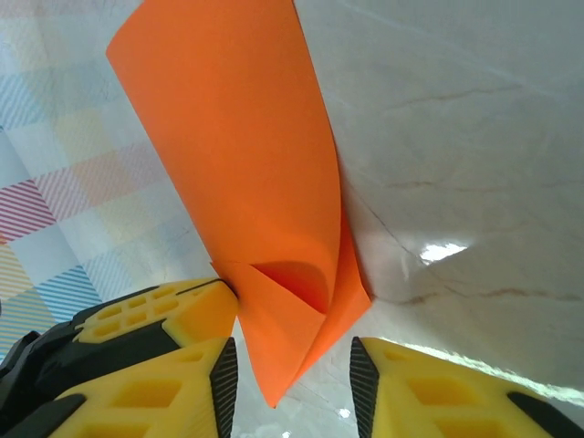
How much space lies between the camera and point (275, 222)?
0.117 metres

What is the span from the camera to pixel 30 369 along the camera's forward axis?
136 mm

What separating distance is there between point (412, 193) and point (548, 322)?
3.6 cm

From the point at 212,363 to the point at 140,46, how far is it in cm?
11.5

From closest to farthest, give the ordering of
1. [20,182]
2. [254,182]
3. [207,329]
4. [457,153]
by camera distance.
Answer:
[457,153]
[254,182]
[207,329]
[20,182]

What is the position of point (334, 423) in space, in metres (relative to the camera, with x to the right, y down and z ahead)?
(0.021, 0.092, 0.160)

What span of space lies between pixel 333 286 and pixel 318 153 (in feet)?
0.135

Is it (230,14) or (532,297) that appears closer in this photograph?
(532,297)

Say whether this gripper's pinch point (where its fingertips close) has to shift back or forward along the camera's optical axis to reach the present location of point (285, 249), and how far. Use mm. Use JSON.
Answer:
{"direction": "forward", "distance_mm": 26}

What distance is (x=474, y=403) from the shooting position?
6.0 cm

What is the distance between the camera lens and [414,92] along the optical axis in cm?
6.8

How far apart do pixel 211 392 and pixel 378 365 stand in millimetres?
34

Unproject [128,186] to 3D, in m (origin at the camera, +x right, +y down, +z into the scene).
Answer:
(-0.100, -0.021, 0.224)

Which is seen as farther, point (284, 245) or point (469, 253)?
point (284, 245)

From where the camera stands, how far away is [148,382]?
0.231 feet

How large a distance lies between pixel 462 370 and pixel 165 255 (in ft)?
0.641

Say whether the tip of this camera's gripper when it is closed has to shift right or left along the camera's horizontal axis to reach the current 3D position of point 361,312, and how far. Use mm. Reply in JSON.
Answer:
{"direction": "right", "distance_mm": 21}

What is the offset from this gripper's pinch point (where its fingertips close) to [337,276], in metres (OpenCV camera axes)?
(0.013, -0.019, 0.013)

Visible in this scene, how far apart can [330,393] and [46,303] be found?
67.0 cm

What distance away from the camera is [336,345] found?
12.9 cm

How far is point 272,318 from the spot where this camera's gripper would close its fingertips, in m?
0.054

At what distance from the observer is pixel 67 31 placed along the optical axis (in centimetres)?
18.1

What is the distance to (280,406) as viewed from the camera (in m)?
0.202

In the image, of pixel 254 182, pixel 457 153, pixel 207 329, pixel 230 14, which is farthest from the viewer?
pixel 207 329

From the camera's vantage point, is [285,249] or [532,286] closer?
[532,286]

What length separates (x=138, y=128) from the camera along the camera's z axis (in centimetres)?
17.0

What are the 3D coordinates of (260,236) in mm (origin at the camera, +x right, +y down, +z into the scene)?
(-10, 6, 127)
